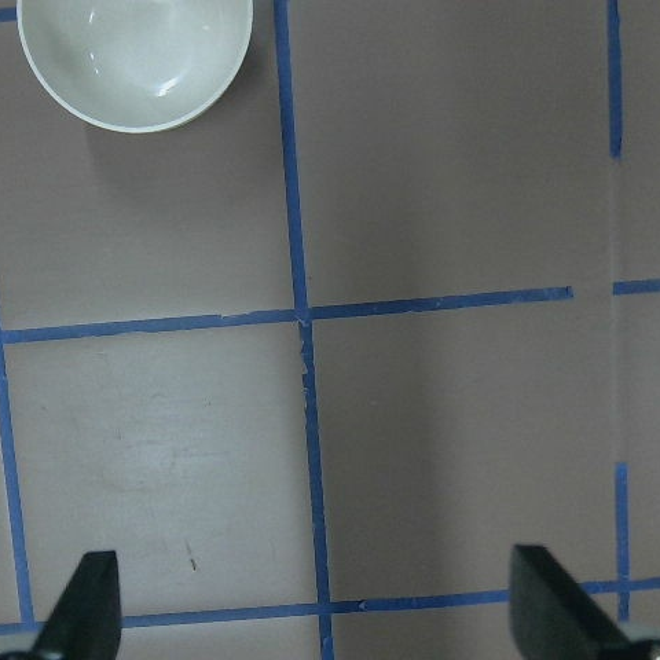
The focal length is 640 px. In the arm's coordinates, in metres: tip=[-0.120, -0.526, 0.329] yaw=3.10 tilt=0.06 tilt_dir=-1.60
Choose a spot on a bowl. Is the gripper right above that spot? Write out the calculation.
Bowl: at (142, 58)
Where the gripper would land: (281, 381)
Gap right in the picture ≈ -0.097 m
Gap up in the picture ≈ 0.245 m
Picture right, in the arm's axes = (cos(yaw), sin(yaw)) = (cos(3.10), sin(3.10)) = (-0.999, 0.042)
Picture up, in the arm's axes = (-sin(yaw), cos(yaw)) = (-0.042, -0.999)
Move = gap right × picture right + gap up × picture up = -0.097 × (-0.999, 0.042) + 0.245 × (-0.042, -0.999) = (0.087, -0.249) m
New position = tip + move = (-0.120, -0.526) + (0.087, -0.249) = (-0.033, -0.775) m
Length of the move = √(0.087² + (-0.249)²) = 0.264 m
Lined up (within 0.02 m)? 0.264 ≥ 0.02, so no
